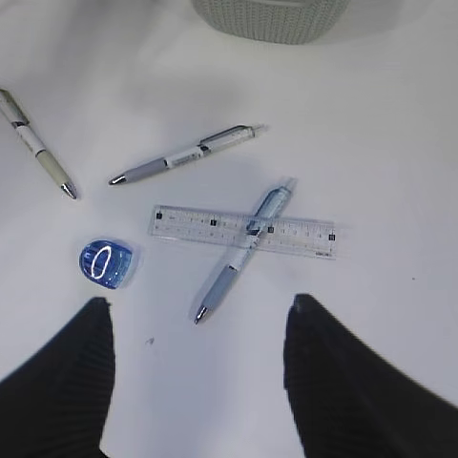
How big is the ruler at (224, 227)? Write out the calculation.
Actual size ≈ 15.9 cm
Edges: (152, 218), (336, 241)
Apparent size = √((336 - 152)² + (241 - 218)²) = 185 px
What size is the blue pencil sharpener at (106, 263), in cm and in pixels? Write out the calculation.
Actual size ≈ 4.2 cm
Edges: (81, 252), (127, 272)
Apparent size = √((127 - 81)² + (272 - 252)²) = 50 px
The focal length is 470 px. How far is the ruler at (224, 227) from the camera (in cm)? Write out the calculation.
Depth = focal length · actual size / apparent size = 470 · 15.9 / 185 = 40.4 cm
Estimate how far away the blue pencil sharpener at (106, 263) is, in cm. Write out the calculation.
Depth = focal length · actual size / apparent size = 470 · 4.2 / 50 = 39.5 cm
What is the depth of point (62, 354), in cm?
8.8
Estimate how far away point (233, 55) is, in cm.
44.4
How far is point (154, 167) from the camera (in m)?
0.417
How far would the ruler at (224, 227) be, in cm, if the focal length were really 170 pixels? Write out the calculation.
Depth = focal length · actual size / apparent size = 170 · 15.9 / 185 = 14.6 cm
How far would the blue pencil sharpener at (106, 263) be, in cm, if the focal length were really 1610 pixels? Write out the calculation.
Depth = focal length · actual size / apparent size = 1610 · 4.2 / 50 = 135.2 cm
